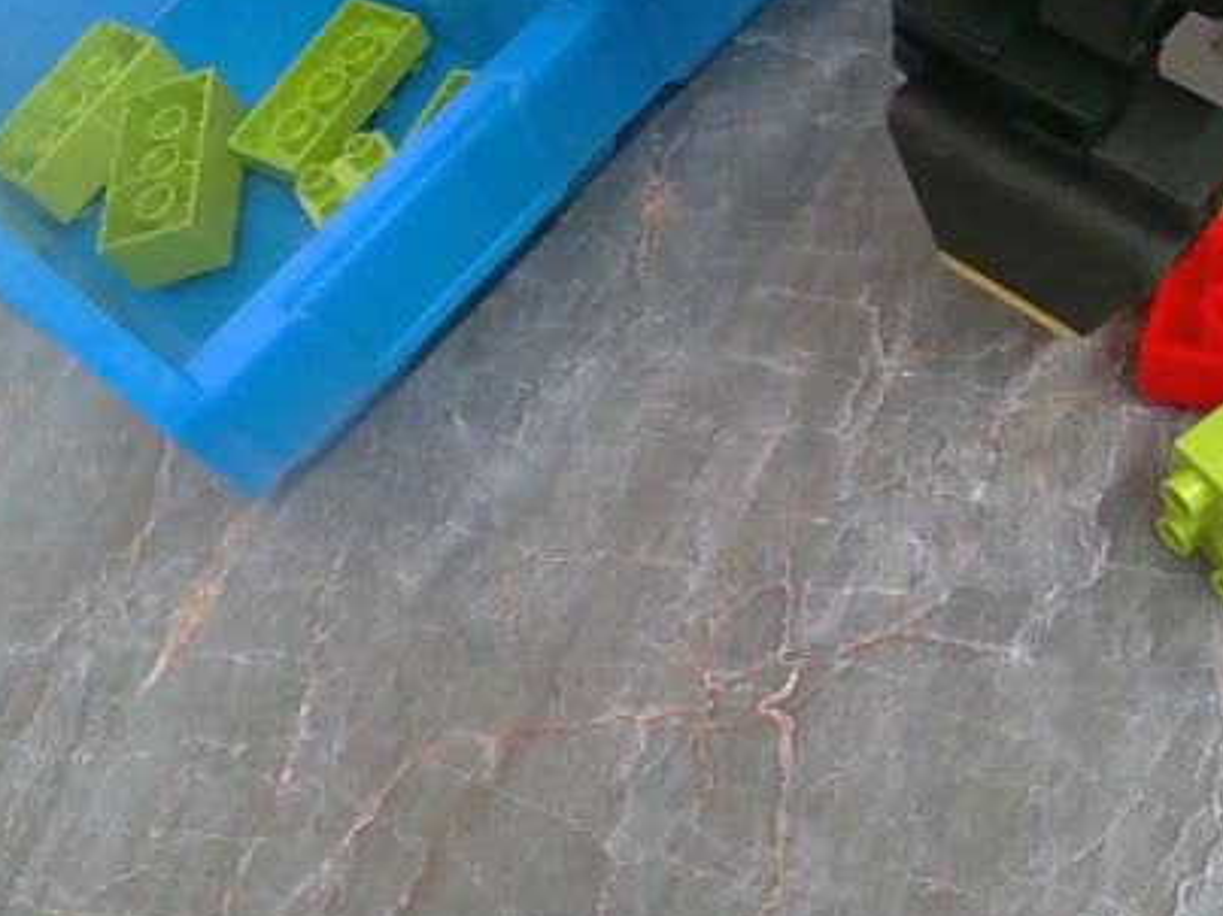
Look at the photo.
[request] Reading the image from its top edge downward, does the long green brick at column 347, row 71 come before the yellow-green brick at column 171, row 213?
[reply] Yes
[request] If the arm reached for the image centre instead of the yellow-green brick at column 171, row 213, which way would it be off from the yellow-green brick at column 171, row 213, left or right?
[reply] Right
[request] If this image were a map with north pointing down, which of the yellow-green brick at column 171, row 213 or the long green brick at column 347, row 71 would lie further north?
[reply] The yellow-green brick
